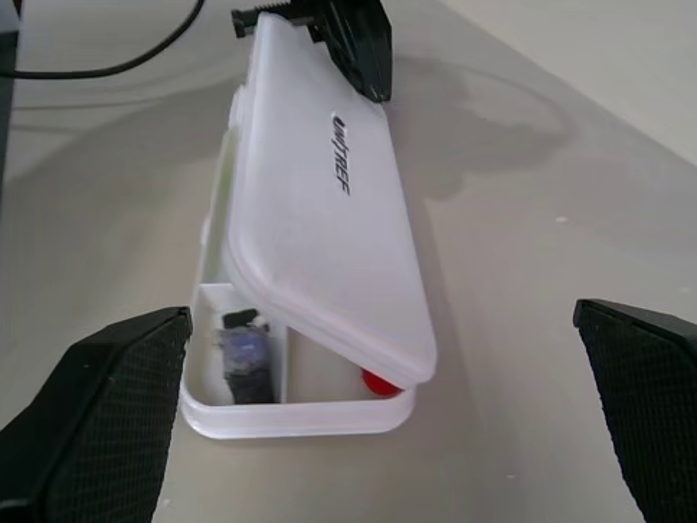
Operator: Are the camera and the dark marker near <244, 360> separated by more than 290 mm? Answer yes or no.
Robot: no
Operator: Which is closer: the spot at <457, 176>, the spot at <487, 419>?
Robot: That's the spot at <487, 419>.
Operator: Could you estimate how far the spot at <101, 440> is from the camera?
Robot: About 64 mm from the camera.
